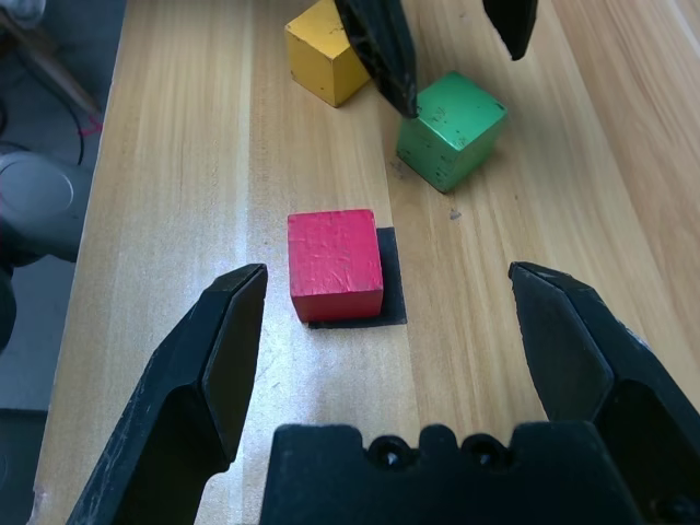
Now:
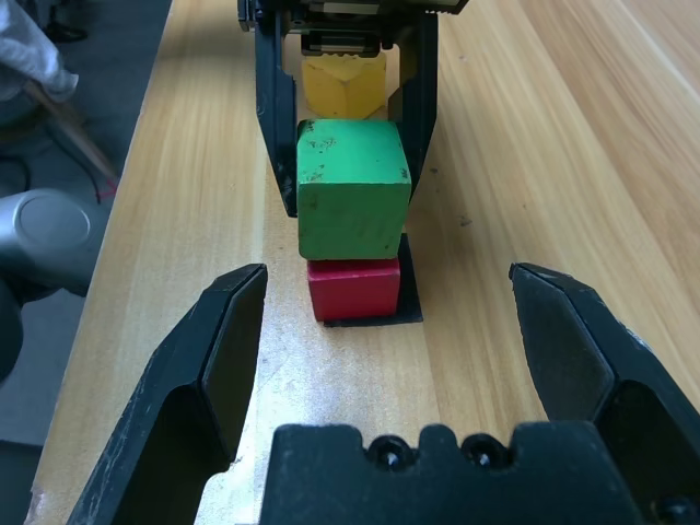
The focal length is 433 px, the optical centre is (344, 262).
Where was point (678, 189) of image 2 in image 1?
[676, 179]
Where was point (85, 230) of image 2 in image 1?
[69, 196]
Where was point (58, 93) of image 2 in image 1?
[25, 19]
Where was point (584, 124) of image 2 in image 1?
[587, 100]
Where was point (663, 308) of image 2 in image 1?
[644, 311]
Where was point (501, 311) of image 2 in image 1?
[484, 312]
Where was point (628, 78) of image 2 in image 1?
[639, 43]
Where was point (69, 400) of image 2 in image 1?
[62, 403]
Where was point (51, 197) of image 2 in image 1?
[28, 161]
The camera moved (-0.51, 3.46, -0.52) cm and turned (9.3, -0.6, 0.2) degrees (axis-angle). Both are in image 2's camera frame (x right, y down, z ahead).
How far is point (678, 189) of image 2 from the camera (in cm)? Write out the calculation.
In image 1: (676, 179)
Lens distortion: small
With the camera's turn undone = (676, 179) rotated by (-9.3, 0.6, -0.2) degrees = (677, 249)
Disparity in y = 249 - 189 = 60 px
Pixels from centre = 249 - 262 = -13 px
Depth = (focal length · move down - pixels from centre · move ahead) / disparity = (433 · 3.46 - (-13) · (-0.52)) / 60 = (1498.18 - 6.76) / 60 = 1491.42 / 60 = 24.9 cm
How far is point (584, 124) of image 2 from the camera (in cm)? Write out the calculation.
In image 1: (587, 100)
Lens distortion: small
With the camera's turn undone = (587, 100) rotated by (-9.3, 0.6, -0.2) degrees = (581, 175)
Disparity in y = 175 - 124 = 51 px
Pixels from centre = 175 - 262 = -87 px
Depth = (focal length · move down - pixels from centre · move ahead) / disparity = (433 · 3.46 - (-87) · (-0.52)) / 51 = (1498.18 - 45.24) / 51 = 1452.94 / 51 = 28.5 cm
